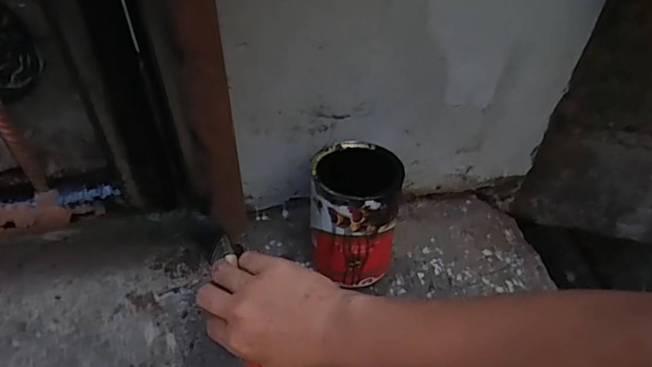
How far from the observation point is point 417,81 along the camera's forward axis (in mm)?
512

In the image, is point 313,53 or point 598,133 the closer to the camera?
point 313,53

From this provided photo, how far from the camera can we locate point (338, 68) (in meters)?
0.47

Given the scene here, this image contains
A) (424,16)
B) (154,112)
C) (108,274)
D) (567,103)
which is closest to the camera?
(154,112)

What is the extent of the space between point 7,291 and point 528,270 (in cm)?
61.0

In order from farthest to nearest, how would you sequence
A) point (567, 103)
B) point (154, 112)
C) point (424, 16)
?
point (567, 103) → point (424, 16) → point (154, 112)

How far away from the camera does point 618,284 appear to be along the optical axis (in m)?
0.88

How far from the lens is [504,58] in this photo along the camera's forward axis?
512 millimetres

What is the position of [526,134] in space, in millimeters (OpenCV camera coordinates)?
(255, -63, 596)

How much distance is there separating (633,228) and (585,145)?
0.627 ft

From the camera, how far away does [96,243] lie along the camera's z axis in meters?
0.56

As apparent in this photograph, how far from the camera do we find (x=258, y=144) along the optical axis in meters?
0.53

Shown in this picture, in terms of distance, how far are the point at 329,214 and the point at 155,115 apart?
19.9cm

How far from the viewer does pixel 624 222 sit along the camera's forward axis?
0.75 m

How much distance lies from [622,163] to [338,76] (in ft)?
1.54

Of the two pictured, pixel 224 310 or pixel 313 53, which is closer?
pixel 224 310

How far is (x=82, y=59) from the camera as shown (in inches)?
12.42

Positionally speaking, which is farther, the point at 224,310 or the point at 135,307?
the point at 135,307

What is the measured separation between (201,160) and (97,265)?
0.762 ft

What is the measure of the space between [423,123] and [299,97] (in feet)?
0.52

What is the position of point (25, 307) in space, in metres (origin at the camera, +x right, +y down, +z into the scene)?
(-0.313, 0.129, 0.488)

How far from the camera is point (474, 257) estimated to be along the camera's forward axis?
60.0 centimetres

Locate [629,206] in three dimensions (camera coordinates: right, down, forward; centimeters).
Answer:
(47.3, 3.5, 73.0)
